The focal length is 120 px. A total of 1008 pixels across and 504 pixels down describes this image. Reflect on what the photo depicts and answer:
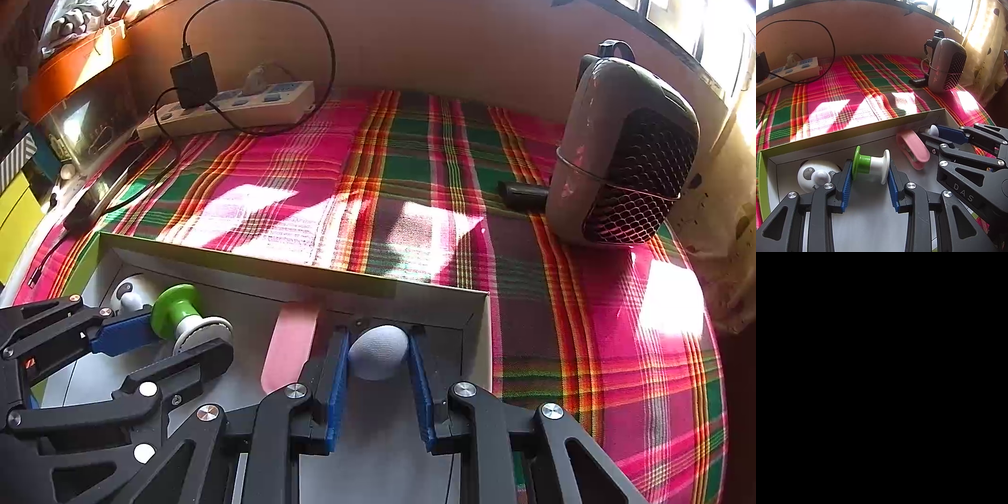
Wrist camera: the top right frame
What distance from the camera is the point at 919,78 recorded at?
0.273 m

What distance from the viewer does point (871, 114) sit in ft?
0.585

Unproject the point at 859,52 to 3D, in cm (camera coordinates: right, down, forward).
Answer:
(-6.7, -24.3, 34.6)

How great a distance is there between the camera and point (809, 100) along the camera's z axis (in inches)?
6.95

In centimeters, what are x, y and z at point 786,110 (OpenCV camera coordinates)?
(-15.5, -2.8, 15.5)

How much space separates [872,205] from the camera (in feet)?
0.334

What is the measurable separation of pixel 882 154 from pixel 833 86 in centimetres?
16.0

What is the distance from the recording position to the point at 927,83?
27.4cm

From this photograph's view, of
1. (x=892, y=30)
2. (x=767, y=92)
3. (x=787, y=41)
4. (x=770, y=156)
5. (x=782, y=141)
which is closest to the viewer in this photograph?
(x=770, y=156)

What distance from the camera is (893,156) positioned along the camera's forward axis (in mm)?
140

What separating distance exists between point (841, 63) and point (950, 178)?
334 millimetres

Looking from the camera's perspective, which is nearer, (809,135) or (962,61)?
(809,135)

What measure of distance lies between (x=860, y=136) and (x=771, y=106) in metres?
0.187

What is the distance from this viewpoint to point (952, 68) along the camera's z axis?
0.203 m

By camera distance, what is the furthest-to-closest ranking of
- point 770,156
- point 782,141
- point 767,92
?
point 767,92 → point 782,141 → point 770,156

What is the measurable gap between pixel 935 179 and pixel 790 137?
19.4cm

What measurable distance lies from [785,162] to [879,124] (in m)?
0.116

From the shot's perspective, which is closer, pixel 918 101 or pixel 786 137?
pixel 786 137

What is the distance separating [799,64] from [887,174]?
302 mm

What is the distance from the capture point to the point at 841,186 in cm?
7.4

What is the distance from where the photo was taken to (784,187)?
0.088m

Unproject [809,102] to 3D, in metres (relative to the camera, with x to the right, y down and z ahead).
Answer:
(-0.118, -0.039, 0.173)

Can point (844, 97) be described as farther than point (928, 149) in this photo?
Yes
